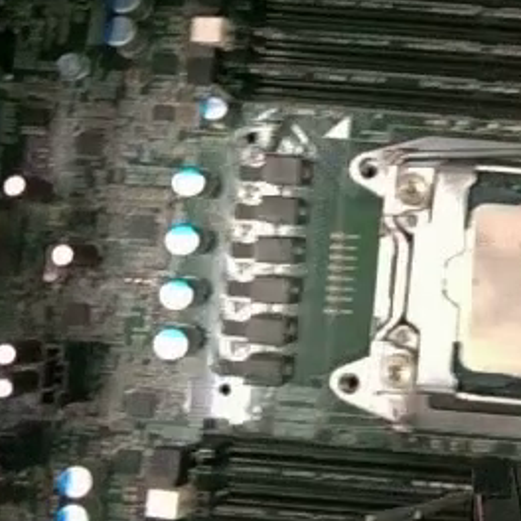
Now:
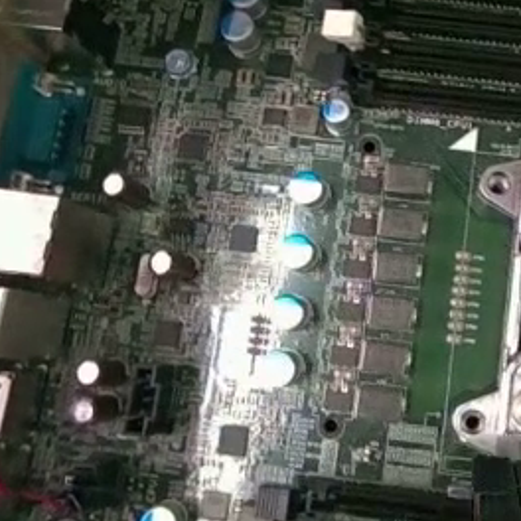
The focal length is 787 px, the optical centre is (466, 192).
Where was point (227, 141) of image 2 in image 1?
[122, 137]
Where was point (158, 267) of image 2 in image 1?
[60, 259]
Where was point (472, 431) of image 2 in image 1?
[348, 391]
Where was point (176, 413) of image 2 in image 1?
[90, 383]
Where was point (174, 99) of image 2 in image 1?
[70, 100]
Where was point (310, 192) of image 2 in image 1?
[194, 185]
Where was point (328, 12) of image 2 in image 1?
[196, 20]
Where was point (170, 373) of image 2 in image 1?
[83, 349]
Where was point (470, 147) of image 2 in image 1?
[343, 134]
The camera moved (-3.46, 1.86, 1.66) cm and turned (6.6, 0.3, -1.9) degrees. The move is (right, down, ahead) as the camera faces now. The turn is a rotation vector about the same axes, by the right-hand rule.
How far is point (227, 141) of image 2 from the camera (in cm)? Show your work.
Match in image 1: (122, 137)
Lens distortion: small
Corrected for the turn = (122, 137) rotated by (-6.6, -0.3, 1.9) degrees = (118, 216)
Disparity in x = 118 - 227 = -109 px
Pixels from centre = 118 - 466 = -348 px
Depth = (focal length × move right - pixels from centre × move ahead) / disparity = (787 × (-3.46) - (-348) × 1.66) / (-109) = (-2723.02 - (-577.68)) / (-109) = -2145.34 / (-109) = 19.7 cm
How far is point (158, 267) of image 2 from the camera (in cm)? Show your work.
Match in image 1: (60, 259)
Lens distortion: small
Corrected for the turn = (60, 259) rotated by (-6.6, -0.3, 1.9) degrees = (45, 338)
Disparity in x = 45 - 158 = -113 px
Pixels from centre = 45 - 466 = -421 px
Depth = (focal length × move right - pixels from centre × move ahead) / disparity = (787 × (-3.46) - (-421) × 1.66) / (-113) = (-2723.02 - (-698.86)) / (-113) = -2024.16 / (-113) = 17.9 cm
